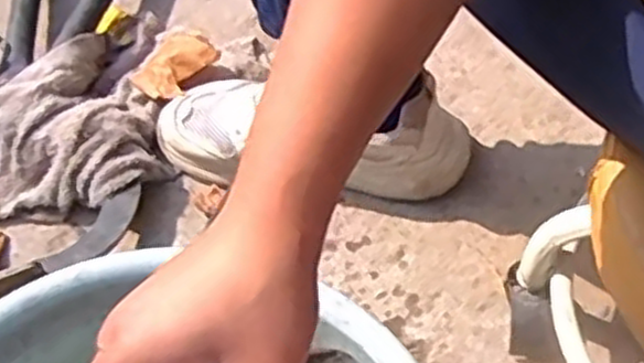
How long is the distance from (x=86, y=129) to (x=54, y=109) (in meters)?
0.034

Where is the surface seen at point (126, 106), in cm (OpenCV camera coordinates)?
(-17.4, -6.7, 73.9)

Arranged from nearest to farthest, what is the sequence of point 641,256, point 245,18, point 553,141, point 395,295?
point 641,256 < point 395,295 < point 553,141 < point 245,18

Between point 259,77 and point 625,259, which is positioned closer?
point 625,259

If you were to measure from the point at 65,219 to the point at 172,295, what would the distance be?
0.416 metres

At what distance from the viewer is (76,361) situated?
580 millimetres

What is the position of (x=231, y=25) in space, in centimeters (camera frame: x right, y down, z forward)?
(-9.1, -15.5, 83.4)

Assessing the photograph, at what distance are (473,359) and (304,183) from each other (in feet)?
1.198

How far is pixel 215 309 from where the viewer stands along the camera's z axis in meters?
0.313

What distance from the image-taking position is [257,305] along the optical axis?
1.033 ft

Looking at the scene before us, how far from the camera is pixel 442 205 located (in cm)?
71.6

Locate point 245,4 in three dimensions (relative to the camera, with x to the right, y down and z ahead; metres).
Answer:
(-0.078, -0.179, 0.849)

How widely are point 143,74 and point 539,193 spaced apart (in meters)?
0.372

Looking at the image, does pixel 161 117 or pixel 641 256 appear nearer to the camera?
pixel 641 256

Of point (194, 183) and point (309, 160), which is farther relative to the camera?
point (194, 183)

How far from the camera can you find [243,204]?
33.4cm

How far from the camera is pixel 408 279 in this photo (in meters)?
0.682

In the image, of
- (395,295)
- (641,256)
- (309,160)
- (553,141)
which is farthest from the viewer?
(553,141)

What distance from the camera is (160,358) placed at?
0.314m

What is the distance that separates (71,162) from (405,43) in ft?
1.405

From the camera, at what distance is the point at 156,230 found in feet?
2.344

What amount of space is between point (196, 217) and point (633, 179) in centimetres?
37.8

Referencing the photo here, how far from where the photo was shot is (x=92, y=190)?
68.8cm
